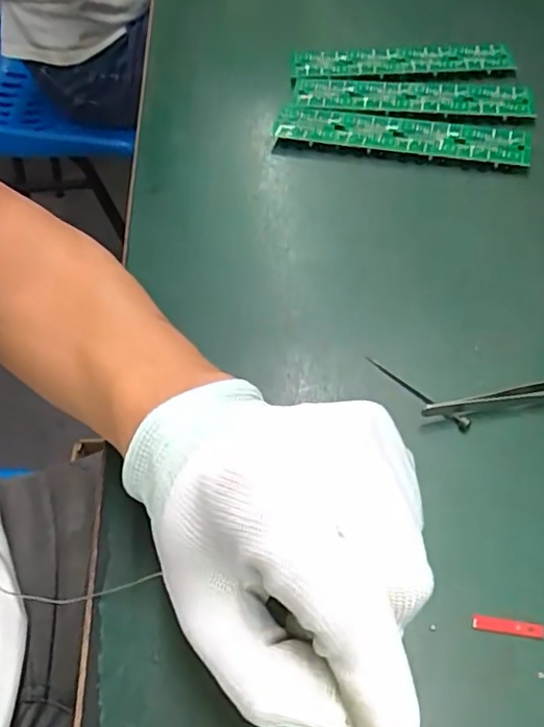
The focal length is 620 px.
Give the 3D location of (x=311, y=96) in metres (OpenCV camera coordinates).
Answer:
(0.030, -0.207, 0.482)

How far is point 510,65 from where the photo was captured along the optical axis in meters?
0.500

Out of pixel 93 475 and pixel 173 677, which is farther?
pixel 93 475

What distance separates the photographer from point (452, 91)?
18.79 inches

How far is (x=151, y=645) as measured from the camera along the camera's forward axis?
0.246 meters

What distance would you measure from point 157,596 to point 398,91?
411 mm

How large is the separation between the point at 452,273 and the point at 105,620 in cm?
32.0

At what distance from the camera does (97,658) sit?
0.245m

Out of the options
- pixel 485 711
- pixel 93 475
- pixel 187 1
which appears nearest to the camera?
pixel 485 711

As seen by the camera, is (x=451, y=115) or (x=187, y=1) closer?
(x=451, y=115)

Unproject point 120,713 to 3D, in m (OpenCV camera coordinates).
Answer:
(-0.057, 0.132, 0.232)

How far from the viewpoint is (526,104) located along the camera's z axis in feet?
1.504

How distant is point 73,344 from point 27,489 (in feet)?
0.847

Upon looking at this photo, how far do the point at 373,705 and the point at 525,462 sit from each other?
0.172 metres

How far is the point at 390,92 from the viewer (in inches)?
19.00

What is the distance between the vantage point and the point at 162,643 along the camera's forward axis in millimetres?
246

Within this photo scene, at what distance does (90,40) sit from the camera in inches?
36.56

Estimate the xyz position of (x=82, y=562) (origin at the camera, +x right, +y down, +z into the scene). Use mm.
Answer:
(-134, 141, 438)

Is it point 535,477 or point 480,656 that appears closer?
point 480,656

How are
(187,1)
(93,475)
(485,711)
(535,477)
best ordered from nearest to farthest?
(485,711) → (535,477) → (93,475) → (187,1)

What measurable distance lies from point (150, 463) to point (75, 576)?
0.857 feet

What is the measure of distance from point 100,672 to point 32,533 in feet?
0.759

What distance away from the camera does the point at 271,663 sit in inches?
6.49
